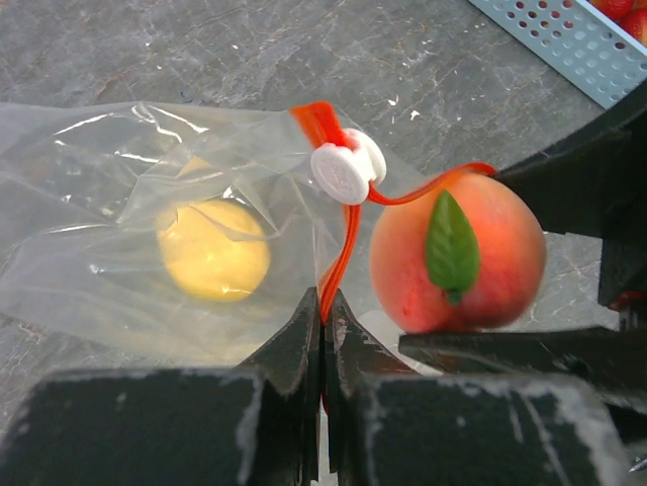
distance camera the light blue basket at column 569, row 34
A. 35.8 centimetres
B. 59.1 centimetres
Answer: A.
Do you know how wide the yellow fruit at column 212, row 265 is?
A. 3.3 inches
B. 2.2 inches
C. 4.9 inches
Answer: A.
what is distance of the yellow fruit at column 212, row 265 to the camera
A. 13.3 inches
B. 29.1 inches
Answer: A.
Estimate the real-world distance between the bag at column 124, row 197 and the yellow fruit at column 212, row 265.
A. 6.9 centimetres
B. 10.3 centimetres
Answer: B.
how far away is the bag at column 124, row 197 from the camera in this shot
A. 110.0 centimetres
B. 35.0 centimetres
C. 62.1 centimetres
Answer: B.
